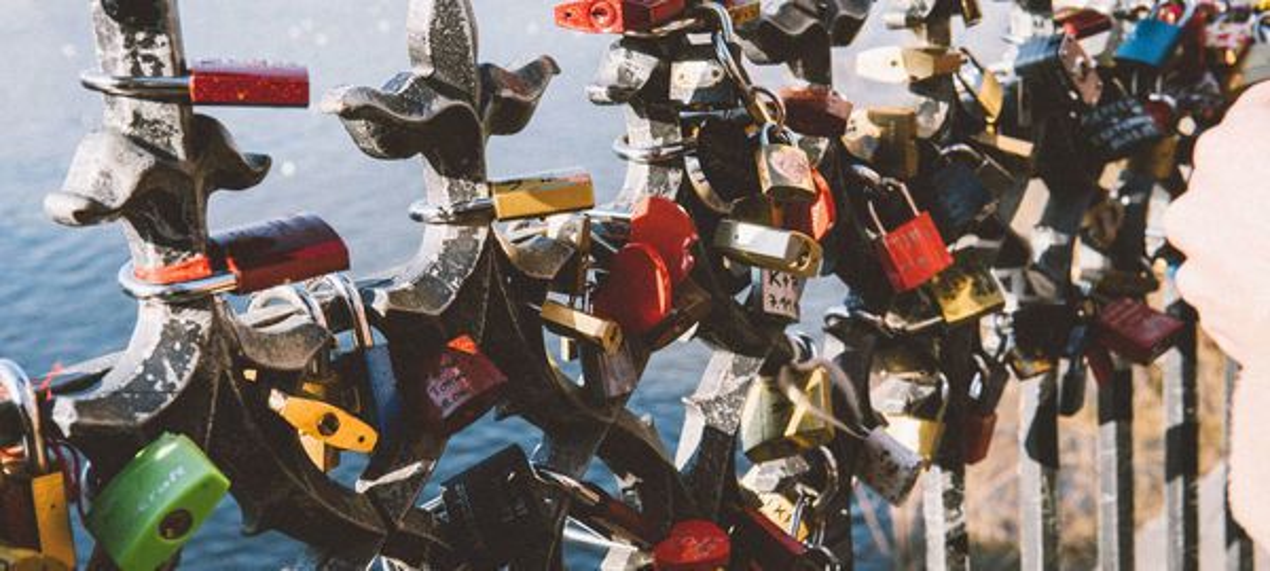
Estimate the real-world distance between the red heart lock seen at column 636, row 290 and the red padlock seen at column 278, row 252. 16.2 centimetres
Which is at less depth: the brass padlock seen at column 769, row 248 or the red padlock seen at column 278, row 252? the red padlock
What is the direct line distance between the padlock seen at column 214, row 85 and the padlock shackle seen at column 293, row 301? 9.2 centimetres
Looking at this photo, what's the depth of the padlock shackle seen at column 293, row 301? 59.1 centimetres
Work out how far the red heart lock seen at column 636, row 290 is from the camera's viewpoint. 67.6 centimetres
